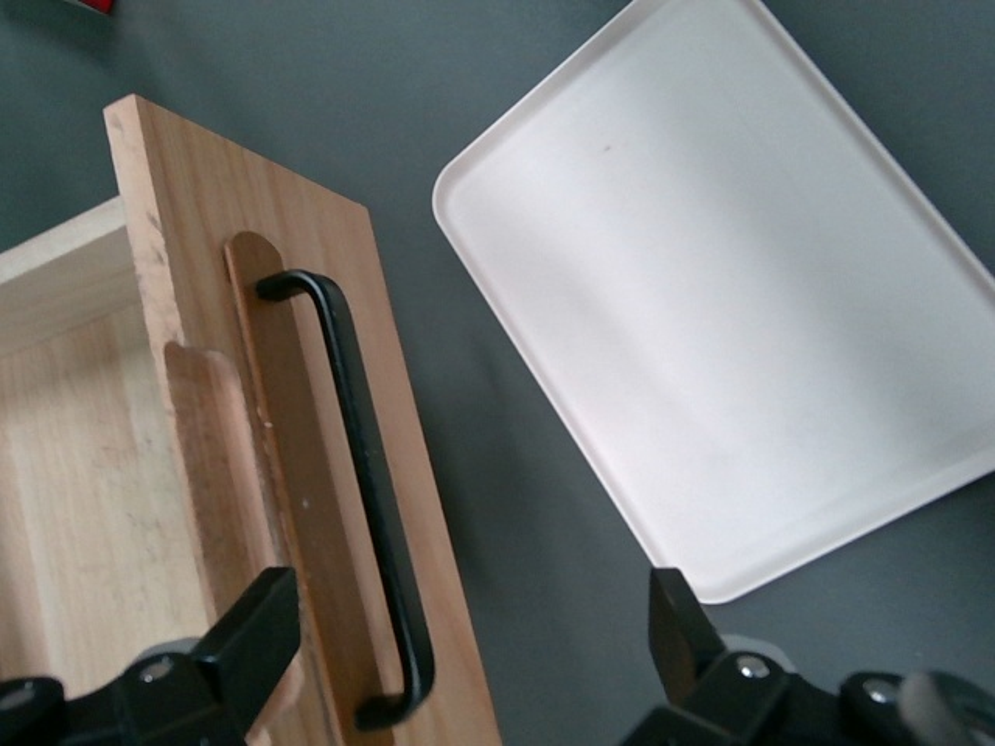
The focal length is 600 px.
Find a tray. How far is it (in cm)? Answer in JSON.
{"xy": [729, 297], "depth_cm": 41.0}
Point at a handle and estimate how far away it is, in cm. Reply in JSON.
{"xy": [367, 498], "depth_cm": 20.4}
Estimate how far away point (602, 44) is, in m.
0.437
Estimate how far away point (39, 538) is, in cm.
35.3
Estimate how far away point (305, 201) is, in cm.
27.6
